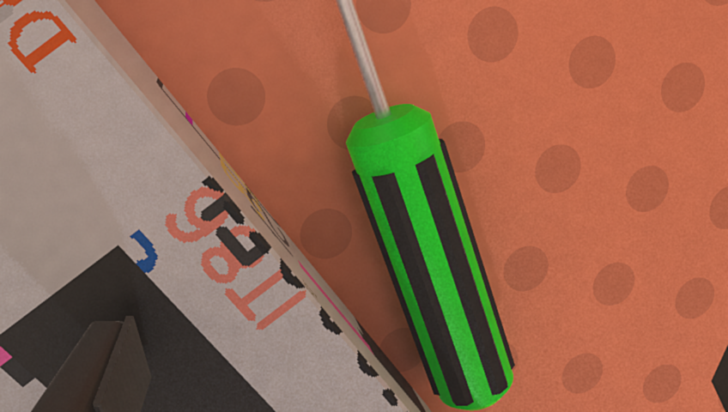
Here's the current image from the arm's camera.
**Work out how far the screwdriver at x=427, y=242 is from the camera's viewpoint. [mm] Just the number.**
158

**Is the surface at x=5, y=234 farther from the camera than the surface at x=704, y=158, or is it the other way around?**
surface at x=704, y=158

**Check whether the surface at x=544, y=25 lies at a greater depth than the surface at x=208, y=351. (yes/no)**
yes

**How much distance separates the camera from the surface at x=668, y=304 (mm)? Just the number.**
204

**Camera distance of the surface at x=626, y=252 (mm)? Just the number.**
196

**what is distance of the surface at x=213, y=14 to the camera
[mm] Just the number.**
153

**Tell me the distance between the surface at x=5, y=234 and the screwdriver at x=427, y=242. [mm] Just the number.**
84

